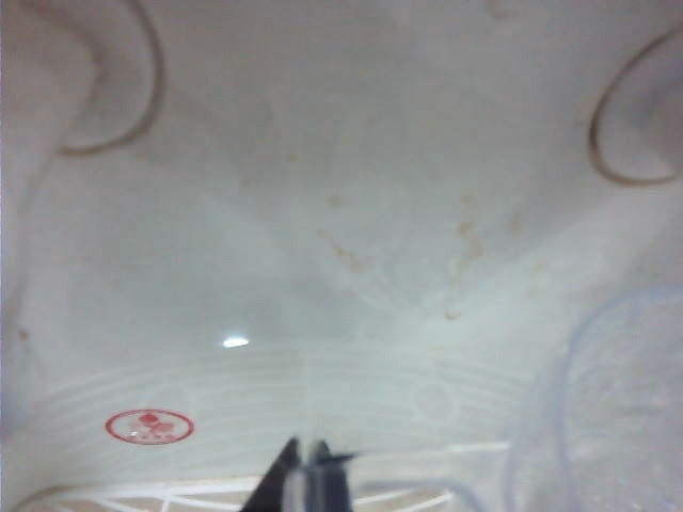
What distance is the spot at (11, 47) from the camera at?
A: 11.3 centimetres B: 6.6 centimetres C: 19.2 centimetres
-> B: 6.6 centimetres
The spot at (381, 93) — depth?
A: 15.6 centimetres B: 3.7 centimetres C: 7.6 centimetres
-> C: 7.6 centimetres
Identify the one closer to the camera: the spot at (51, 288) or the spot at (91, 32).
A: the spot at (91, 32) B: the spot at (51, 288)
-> A: the spot at (91, 32)
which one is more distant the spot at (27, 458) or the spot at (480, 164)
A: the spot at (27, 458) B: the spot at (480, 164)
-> A: the spot at (27, 458)
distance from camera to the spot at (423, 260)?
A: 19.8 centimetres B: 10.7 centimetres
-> B: 10.7 centimetres
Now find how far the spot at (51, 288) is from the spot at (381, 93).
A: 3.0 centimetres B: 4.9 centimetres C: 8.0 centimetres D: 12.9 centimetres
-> C: 8.0 centimetres
